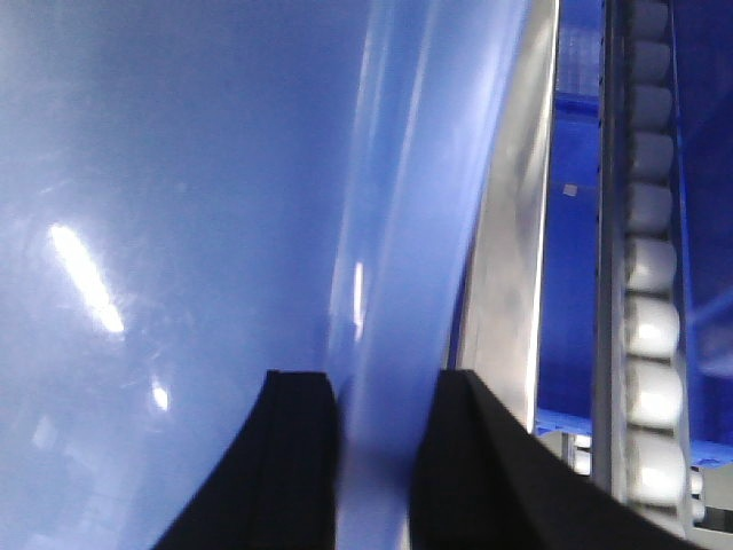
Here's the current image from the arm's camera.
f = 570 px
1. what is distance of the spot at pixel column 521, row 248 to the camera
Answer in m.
0.279 m.
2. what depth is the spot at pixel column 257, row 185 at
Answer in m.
0.204 m.
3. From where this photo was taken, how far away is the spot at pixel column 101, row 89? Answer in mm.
211 mm.
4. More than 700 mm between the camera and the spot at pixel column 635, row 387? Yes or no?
No.
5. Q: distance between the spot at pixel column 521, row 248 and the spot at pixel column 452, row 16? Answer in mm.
172 mm.
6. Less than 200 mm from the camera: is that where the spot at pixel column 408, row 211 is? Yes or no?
Yes.
